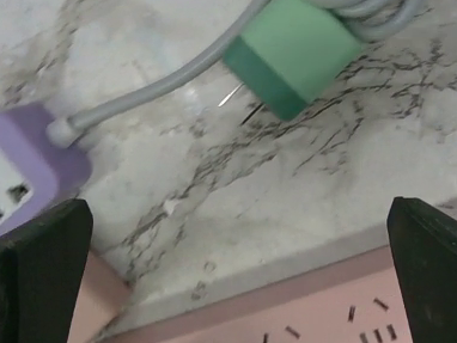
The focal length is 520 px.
The photo shows the green plug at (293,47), relative to the purple power strip at (5,175), on the right.
The pink power strip at (315,328) is placed, relative to the purple power strip at (5,175), to the right in this shot.
Vertical direction in the photo, the purple power strip at (5,175) to the pink power strip at (315,328): down.
Along the image's vertical axis, the pink power strip at (315,328) is displaced from the green plug in this direction: down.
